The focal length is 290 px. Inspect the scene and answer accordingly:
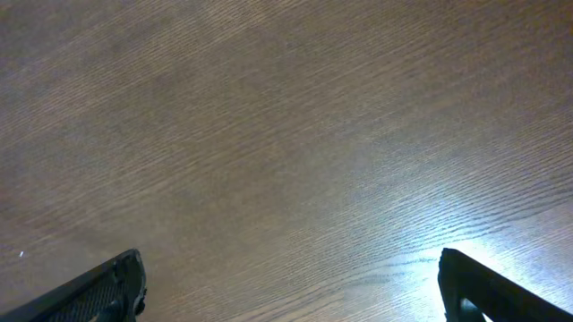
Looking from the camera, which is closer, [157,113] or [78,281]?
[78,281]

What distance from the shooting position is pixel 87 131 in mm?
275

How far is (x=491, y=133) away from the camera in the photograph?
0.883ft

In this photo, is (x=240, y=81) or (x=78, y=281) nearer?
(x=78, y=281)

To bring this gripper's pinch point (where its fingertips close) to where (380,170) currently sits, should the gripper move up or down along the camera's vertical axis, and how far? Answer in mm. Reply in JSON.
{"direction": "up", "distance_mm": 25}

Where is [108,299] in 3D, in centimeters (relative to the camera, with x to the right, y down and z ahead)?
(-4.7, 3.7, 7.7)

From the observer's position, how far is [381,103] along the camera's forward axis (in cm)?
26.8

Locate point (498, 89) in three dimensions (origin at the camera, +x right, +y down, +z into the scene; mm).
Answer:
(198, -65, 266)

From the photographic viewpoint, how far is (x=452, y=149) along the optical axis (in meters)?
0.271

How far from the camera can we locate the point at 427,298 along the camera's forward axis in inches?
11.12

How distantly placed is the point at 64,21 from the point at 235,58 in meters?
0.163

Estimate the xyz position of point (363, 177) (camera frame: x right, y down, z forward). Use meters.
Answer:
(0.075, 0.017, 0.274)

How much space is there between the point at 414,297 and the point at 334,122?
0.618 ft

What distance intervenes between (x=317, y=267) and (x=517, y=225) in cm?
19.6

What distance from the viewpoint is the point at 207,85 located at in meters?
0.270

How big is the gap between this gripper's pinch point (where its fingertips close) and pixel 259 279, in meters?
0.207

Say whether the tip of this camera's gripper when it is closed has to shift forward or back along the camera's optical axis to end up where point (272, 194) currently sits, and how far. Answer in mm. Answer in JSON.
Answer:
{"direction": "forward", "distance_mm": 182}

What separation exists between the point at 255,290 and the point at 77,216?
18.9 centimetres

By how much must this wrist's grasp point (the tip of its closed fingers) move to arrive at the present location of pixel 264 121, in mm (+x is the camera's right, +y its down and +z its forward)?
(-18, -71, 176)

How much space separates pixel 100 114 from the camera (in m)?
0.273

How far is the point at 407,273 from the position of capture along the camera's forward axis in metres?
0.281

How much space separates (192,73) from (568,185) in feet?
1.209

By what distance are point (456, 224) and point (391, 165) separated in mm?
86

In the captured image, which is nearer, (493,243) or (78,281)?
(78,281)

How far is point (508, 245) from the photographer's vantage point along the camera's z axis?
0.277 metres
